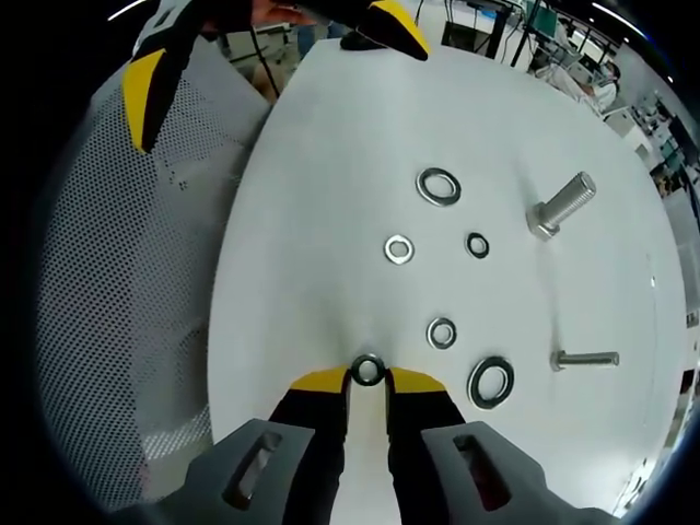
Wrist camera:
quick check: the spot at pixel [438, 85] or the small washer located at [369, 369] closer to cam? The small washer located at [369, 369].
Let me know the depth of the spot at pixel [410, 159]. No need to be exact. 17 cm.
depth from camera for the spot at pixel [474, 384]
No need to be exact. 12 cm.
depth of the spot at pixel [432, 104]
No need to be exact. 19 cm.
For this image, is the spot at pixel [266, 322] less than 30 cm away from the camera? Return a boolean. True
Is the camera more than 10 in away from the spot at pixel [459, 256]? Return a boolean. False
